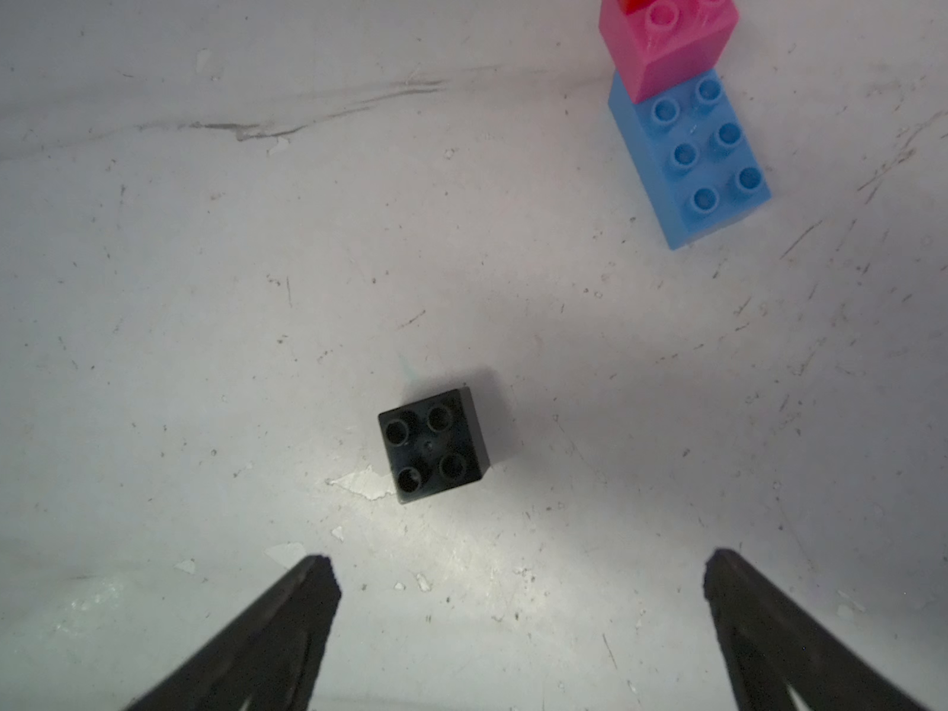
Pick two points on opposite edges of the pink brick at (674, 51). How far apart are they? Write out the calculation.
Physical size ≈ 3.7 cm
Opposite edges: (609, 51), (722, 51)
Size in pixels = 722 - 609 = 113 px
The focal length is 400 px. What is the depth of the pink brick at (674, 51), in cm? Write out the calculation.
Distance from the camera = focal length * physical size / size in pixels = 400 * 3.7 / 113 = 13.1 cm
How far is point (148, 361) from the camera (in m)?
0.177
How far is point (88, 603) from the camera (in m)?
0.172
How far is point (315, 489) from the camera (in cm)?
16.7
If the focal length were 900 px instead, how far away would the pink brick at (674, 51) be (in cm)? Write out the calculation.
Distance from the camera = focal length * physical size / size in pixels = 900 * 3.7 / 113 = 29.5 cm
